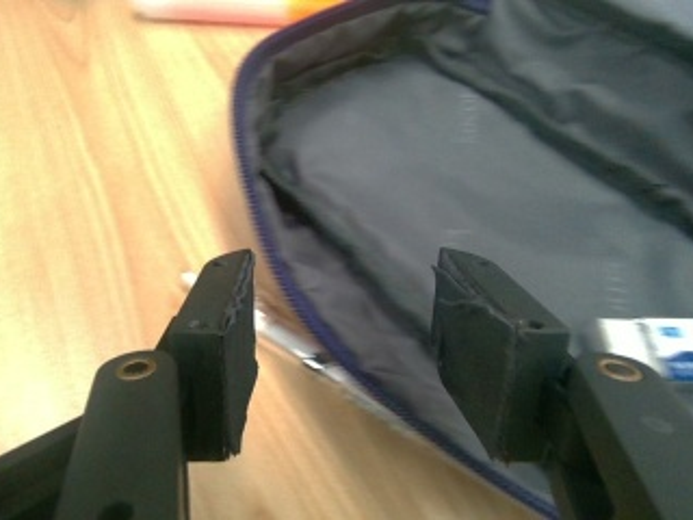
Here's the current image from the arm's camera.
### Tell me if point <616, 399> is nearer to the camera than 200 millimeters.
yes

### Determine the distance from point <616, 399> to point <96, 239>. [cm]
approx. 17.1 centimeters

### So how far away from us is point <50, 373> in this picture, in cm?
approx. 14.7 centimeters

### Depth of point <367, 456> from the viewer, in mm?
approx. 137 millimeters

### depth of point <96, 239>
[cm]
approx. 17.2 centimeters

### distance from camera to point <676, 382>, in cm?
approx. 13.2 centimeters

